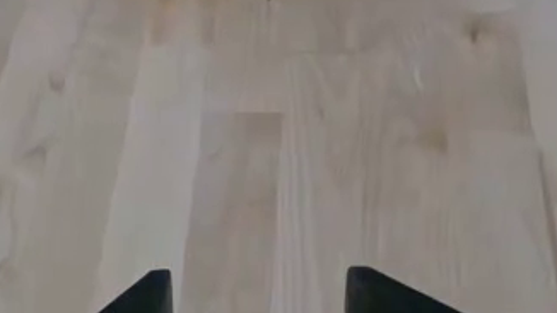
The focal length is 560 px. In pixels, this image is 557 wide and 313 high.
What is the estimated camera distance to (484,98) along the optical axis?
33.8 centimetres

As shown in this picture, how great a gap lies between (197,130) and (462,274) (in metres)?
0.163

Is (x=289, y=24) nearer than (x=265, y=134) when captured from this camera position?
No

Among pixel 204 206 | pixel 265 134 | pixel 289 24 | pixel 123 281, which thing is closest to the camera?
pixel 123 281

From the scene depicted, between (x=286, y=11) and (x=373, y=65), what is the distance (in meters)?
0.070

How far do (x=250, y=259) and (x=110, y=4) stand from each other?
0.208 metres

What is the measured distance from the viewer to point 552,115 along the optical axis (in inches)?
13.09

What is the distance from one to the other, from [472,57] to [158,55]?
0.193 meters

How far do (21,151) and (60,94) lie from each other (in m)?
0.045

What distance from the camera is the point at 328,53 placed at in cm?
35.5

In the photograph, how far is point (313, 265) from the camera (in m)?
0.289

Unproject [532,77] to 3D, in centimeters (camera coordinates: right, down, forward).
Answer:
(14.5, -4.5, 34.5)

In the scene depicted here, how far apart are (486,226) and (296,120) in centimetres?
11.7

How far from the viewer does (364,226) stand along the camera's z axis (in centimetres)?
29.9

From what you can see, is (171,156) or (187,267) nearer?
(187,267)

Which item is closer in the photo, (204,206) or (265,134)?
(204,206)

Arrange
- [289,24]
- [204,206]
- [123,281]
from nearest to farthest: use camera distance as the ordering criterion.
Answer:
1. [123,281]
2. [204,206]
3. [289,24]

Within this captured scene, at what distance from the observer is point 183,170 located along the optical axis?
316 mm

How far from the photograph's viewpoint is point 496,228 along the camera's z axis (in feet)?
0.982

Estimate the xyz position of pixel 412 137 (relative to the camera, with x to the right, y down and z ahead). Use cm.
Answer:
(7.4, -1.0, 32.6)

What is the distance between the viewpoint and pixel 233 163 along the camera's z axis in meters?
0.318

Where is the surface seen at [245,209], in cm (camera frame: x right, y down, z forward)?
(-1.9, 2.9, 30.4)

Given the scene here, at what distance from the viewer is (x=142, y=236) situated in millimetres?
296
